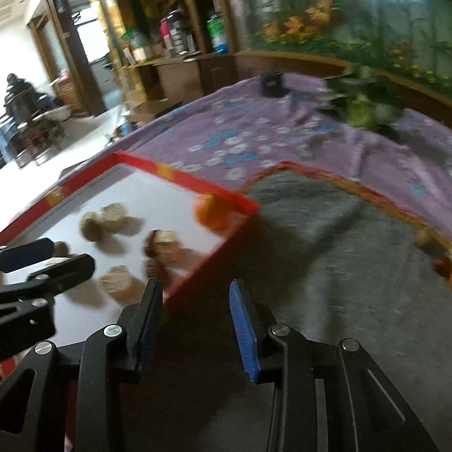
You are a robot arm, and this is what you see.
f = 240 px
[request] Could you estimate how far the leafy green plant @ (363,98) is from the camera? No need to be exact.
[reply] ~27 centimetres
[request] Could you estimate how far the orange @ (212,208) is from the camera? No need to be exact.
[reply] ~20 centimetres
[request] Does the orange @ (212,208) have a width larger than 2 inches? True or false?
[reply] False
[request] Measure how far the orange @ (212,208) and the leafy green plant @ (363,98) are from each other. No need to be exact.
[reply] ~34 centimetres
